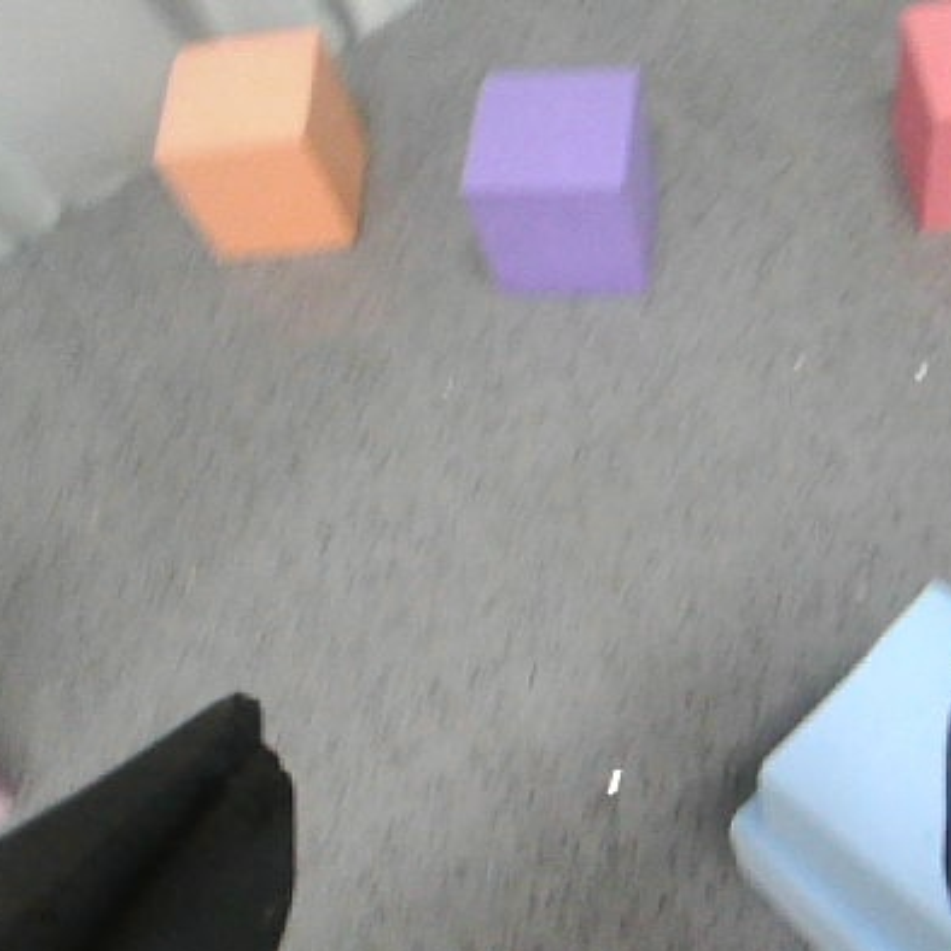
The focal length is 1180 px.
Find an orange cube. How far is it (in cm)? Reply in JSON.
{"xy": [261, 133], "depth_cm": 44.5}
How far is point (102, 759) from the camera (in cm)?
39.4
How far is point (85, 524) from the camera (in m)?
0.441
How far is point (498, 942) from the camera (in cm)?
35.2
